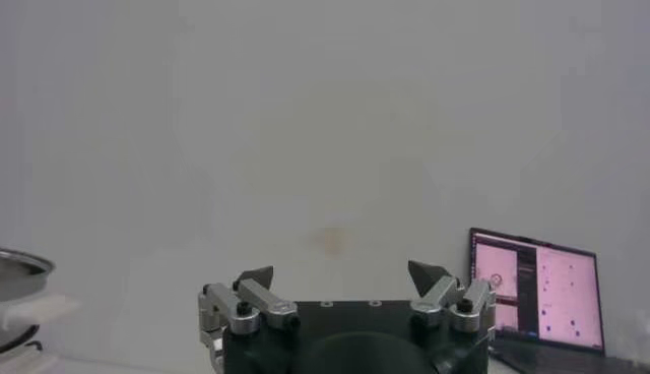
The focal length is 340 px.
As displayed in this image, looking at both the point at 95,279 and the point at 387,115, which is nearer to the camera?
the point at 95,279

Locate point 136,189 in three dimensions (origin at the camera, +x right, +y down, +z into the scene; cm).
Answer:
(-41.7, -0.8, 72.6)

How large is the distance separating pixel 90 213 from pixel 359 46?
0.724 meters

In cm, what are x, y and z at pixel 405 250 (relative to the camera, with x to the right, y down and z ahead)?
(18.5, 13.6, 79.5)

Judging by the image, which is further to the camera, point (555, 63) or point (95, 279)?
point (555, 63)

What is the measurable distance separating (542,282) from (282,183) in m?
0.680

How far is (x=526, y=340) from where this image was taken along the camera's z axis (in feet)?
2.493

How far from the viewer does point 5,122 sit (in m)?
0.700

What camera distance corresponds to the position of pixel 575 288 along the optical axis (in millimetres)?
833

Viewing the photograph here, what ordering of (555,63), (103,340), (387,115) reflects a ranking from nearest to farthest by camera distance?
(103,340), (387,115), (555,63)

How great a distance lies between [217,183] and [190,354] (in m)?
0.359

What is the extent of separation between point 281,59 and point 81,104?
1.492ft

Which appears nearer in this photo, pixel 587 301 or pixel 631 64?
pixel 587 301

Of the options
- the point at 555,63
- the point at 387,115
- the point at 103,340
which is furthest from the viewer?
the point at 555,63

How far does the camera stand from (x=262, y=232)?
2.433ft

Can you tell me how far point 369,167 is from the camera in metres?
0.802

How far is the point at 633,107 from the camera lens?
967 millimetres

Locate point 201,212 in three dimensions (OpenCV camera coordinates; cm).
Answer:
(-27.5, 4.3, 72.8)

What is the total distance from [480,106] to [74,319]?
41.29 inches

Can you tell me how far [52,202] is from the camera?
27.30 inches

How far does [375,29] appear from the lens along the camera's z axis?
84.7 centimetres

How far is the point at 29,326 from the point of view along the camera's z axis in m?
0.374

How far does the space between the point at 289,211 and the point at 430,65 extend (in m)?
0.521
